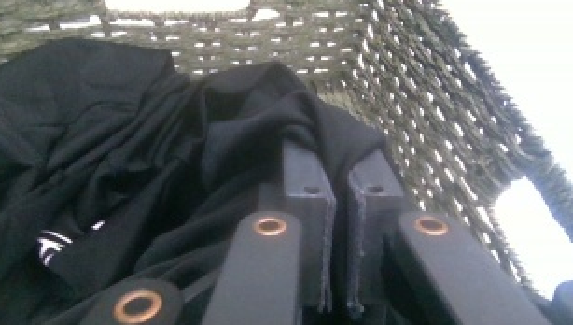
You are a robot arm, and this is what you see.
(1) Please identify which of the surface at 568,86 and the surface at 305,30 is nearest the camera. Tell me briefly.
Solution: The surface at 305,30.
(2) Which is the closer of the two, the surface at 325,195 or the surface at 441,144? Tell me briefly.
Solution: That would be the surface at 325,195.
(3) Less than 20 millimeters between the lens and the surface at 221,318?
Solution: No
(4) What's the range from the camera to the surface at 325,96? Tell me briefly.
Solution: Depth: 306 millimeters.
